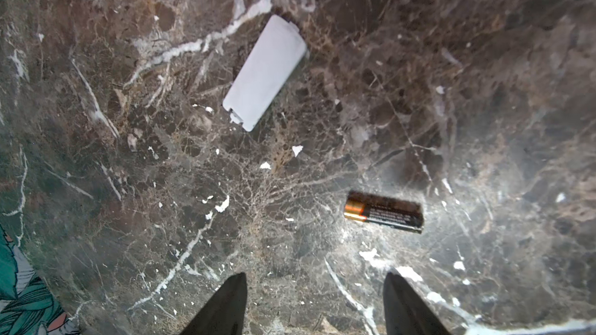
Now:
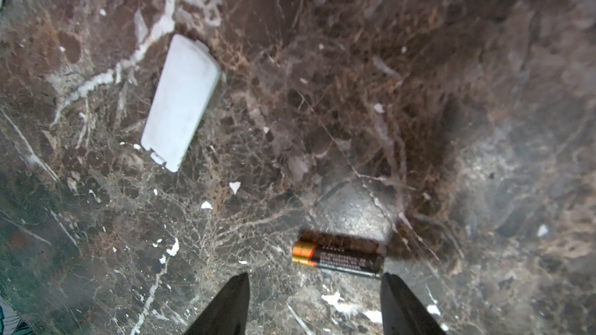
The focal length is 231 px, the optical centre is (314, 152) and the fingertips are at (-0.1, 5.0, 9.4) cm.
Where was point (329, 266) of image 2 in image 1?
[377, 220]
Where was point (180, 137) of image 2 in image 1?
[260, 101]
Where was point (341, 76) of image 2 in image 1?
[412, 61]
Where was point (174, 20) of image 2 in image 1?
[272, 3]
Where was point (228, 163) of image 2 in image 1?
[295, 128]
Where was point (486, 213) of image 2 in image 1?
[516, 181]
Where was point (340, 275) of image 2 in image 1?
[380, 233]
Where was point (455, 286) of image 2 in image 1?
[481, 244]
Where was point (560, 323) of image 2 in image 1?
[565, 277]
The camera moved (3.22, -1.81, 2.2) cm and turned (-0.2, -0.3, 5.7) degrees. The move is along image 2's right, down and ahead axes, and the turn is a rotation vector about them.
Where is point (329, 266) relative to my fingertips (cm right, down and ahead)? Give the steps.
Same point in image 1: (377, 220)
Lens distortion: small
Without the rotation = (377, 220) rotated by (0.2, 0.3, -5.7) degrees = (385, 213)
Disparity in x = 385 - 329 = 56 px
Pixels from centre = 385 - 314 = 71 px
Depth = (focal length * move right - pixels from centre * move ahead) / disparity = (231 * 3.22 - 71 * 2.2) / 56 = (743.82 - 156.2) / 56 = 587.62 / 56 = 10.5 cm
Right of the camera: about 0.7 cm
Down from the camera: about 4.8 cm
From the fingertips = (right, down, depth) - fingertips = (0.7, 4.8, 10.5) - (-0.1, 5.0, 9.4) = (0.8, -0.2, 1.1) cm
Would the fingertips close on that exact spot? maybe
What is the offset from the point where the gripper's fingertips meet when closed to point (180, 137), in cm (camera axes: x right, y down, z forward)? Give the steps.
Same point in image 1: (260, 101)
Lens distortion: small
Without the rotation = (260, 101) rotated by (0.2, 0.3, -5.7) degrees = (256, 106)
Disparity in x = 256 - 180 = 76 px
Pixels from centre = 256 - 314 = -58 px
Depth = (focal length * move right - pixels from centre * move ahead) / disparity = (231 * 3.22 - (-58) * 2.2) / 76 = (743.82 - (-127.6)) / 76 = 871.42 / 76 = 11.5 cm
Right of the camera = (x - centre x) * depth / focal length = (180 - 314) * 11.5 / 231 = -6.7 cm
Down from the camera = (y - centre y) * depth / focal length = (137 - 152) * 11.5 / 231 = -0.7 cm
From the fingertips = (right, down, depth) - fingertips = (-6.7, -0.7, 11.5) - (-0.1, 5.0, 9.4) = (-6.6, -5.7, 2.1) cm
Would the fingertips close on that exact spot? no
